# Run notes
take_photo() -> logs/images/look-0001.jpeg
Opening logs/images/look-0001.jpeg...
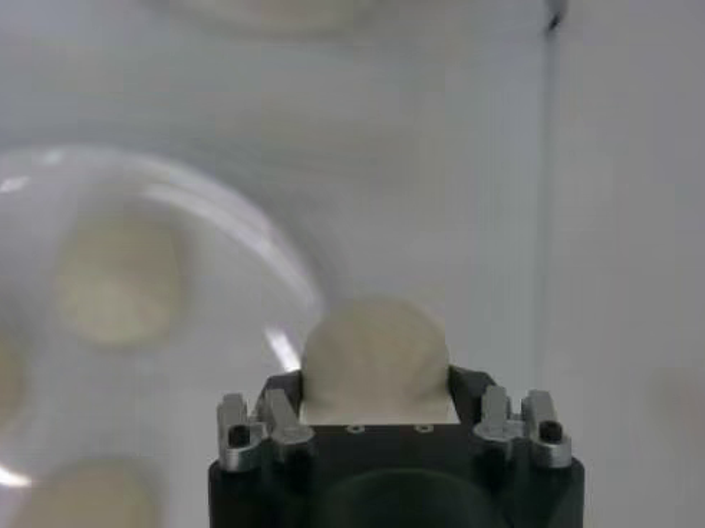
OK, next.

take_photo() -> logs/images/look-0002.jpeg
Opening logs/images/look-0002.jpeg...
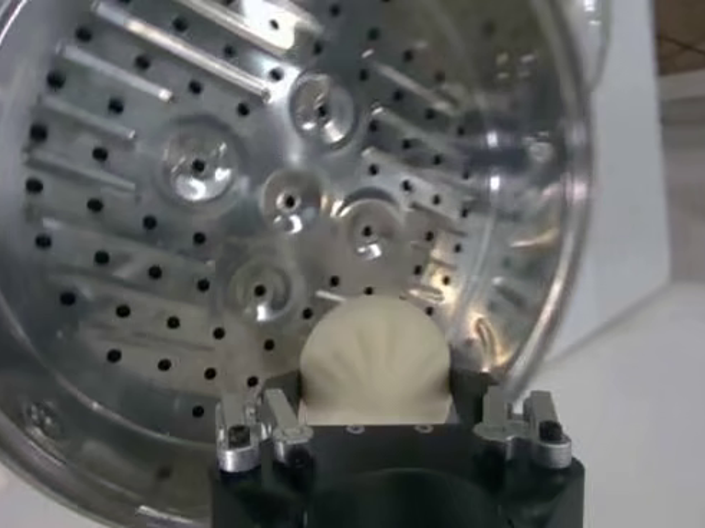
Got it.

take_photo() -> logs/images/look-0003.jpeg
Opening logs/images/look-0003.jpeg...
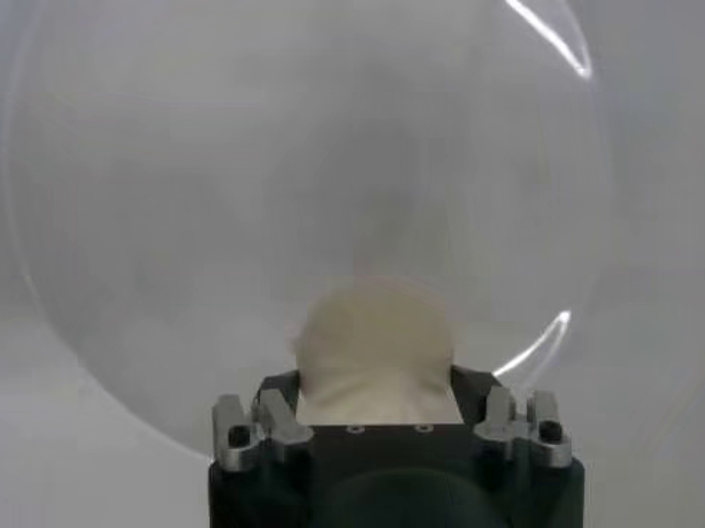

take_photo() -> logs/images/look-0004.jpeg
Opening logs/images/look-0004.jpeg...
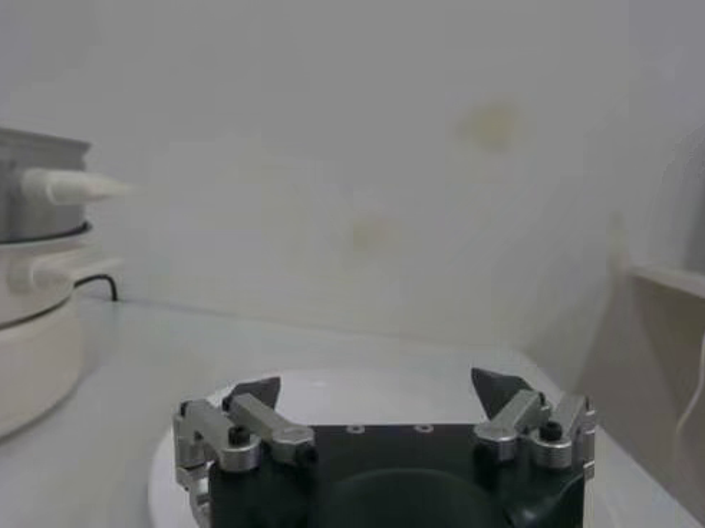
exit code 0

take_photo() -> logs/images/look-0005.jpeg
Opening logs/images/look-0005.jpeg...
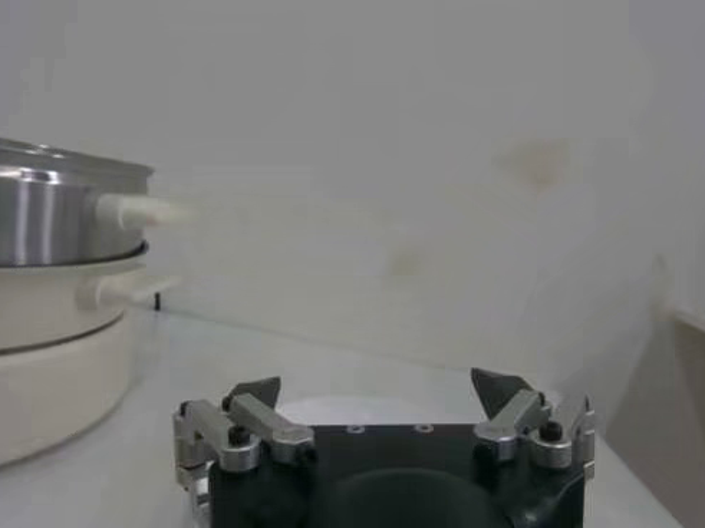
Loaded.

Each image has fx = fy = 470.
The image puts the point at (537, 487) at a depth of 0.137 m.
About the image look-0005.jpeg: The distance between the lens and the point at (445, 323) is 0.703 m.
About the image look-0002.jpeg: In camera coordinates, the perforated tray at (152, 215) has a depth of 0.232 m.
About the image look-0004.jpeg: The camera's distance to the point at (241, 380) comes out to 0.495 m.
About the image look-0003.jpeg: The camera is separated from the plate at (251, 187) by 0.250 m.
